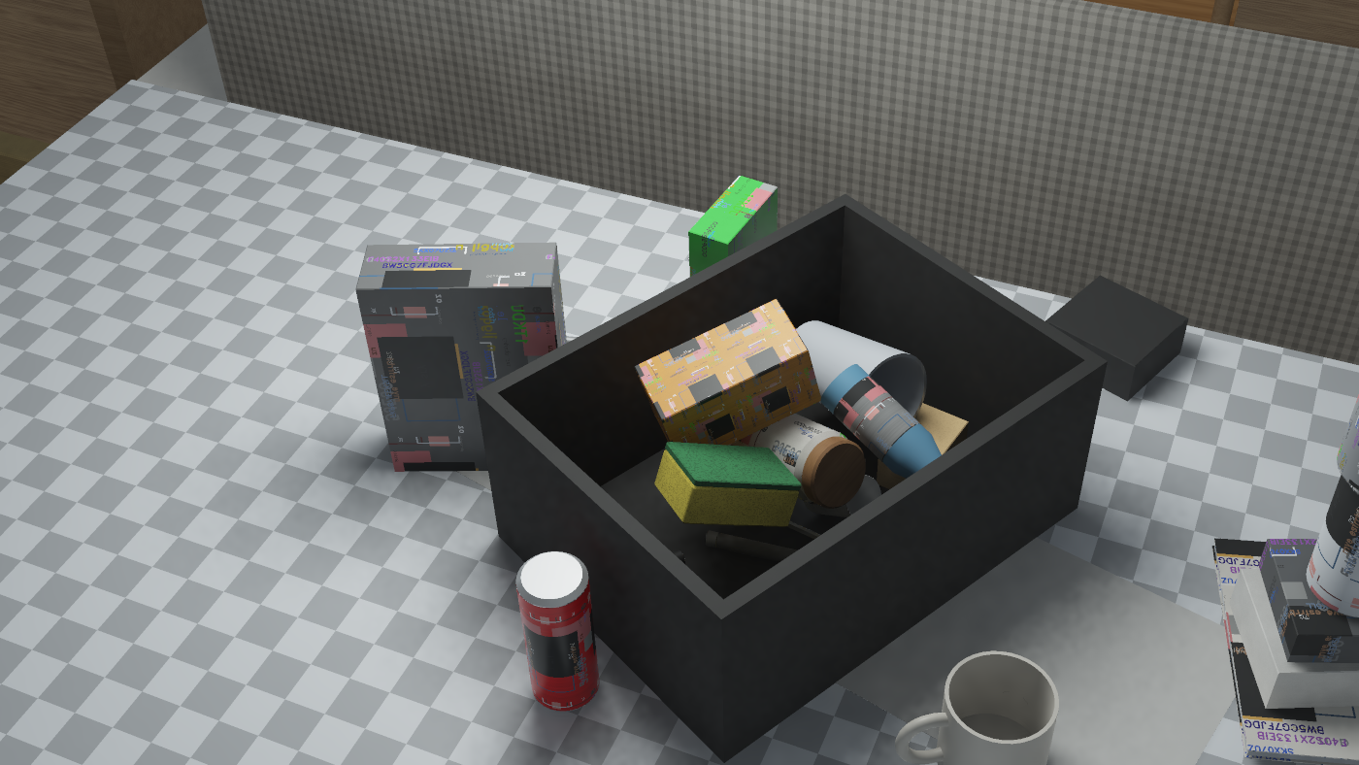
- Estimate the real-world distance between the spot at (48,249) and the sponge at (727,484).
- It comes to 0.88 metres.
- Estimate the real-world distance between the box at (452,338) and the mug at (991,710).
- It comes to 0.52 metres.
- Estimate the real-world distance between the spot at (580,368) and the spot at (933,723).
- It comes to 0.40 metres.
